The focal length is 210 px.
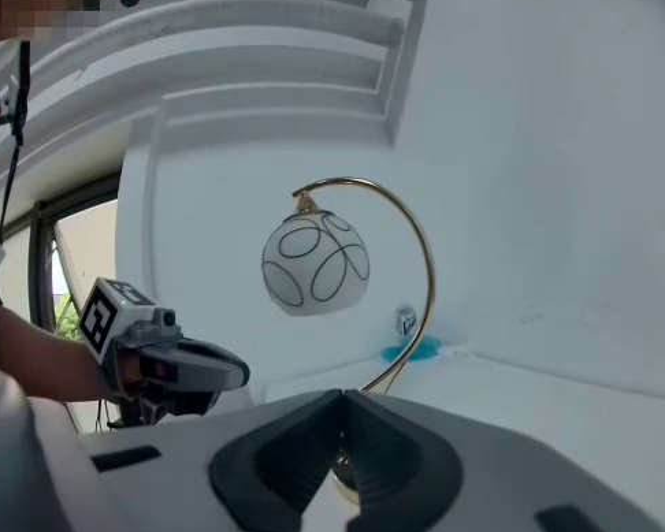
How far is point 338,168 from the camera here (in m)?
0.762

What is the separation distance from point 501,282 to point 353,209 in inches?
20.78

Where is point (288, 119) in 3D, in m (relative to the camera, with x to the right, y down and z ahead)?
(-0.179, -0.592, 0.751)

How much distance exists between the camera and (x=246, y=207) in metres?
0.660

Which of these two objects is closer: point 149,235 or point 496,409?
point 496,409

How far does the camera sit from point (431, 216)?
0.677 meters

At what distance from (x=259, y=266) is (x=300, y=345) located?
286 millimetres

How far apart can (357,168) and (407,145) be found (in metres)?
0.221

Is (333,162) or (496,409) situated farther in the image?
(333,162)

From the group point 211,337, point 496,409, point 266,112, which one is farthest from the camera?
point 266,112

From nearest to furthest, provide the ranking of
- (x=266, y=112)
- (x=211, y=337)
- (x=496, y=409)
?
(x=496, y=409)
(x=211, y=337)
(x=266, y=112)

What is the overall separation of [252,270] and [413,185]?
2.166 feet

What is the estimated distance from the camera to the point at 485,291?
19.30 inches

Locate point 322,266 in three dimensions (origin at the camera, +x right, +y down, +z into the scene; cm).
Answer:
(-1.0, 0.0, 20.1)

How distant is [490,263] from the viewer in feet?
1.543

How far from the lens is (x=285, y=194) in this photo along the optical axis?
0.697m

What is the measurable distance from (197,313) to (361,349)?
554 mm

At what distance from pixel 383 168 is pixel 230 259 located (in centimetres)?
67.7

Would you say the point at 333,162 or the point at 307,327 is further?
the point at 333,162

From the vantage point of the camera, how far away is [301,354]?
0.622m

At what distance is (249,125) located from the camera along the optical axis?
0.712 m

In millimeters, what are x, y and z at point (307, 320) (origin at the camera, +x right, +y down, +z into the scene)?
(-82, 175, 645)

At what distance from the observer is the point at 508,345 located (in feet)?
1.357
